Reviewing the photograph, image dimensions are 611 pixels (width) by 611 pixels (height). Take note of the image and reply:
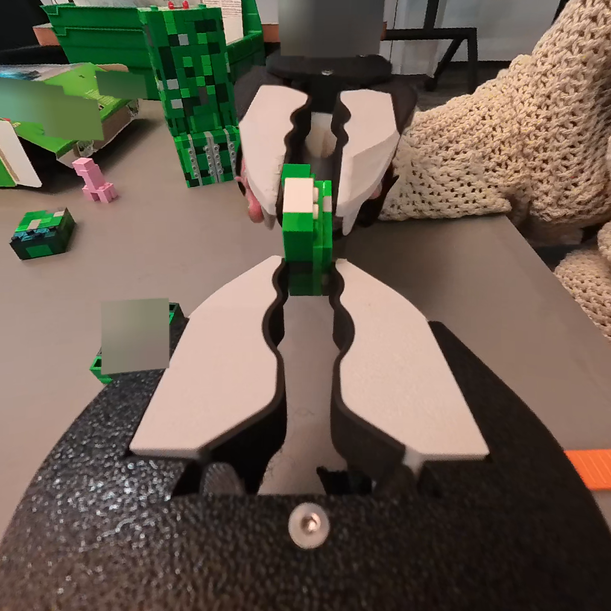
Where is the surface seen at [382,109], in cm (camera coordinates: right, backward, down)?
(3.7, -15.8, -9.3)

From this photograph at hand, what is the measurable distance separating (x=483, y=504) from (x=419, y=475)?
1.1 centimetres

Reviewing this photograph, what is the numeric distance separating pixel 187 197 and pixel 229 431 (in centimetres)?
32.3

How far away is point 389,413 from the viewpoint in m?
0.071

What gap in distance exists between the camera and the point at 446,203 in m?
0.290

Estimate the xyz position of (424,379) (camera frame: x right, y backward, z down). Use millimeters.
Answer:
(27, -79, 16)

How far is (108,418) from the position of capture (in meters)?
0.070

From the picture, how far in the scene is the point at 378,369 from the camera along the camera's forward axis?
8.1 centimetres

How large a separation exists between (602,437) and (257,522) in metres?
0.193

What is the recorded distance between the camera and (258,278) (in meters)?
0.112

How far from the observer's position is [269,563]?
1.88 inches

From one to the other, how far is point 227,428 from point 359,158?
0.356ft

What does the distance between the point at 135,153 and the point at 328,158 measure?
33.1 cm

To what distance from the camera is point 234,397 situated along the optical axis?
0.074m

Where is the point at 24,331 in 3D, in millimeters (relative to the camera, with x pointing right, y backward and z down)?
(-179, -222, 16)

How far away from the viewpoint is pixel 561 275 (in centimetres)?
29.1

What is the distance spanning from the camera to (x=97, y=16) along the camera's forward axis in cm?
50.2
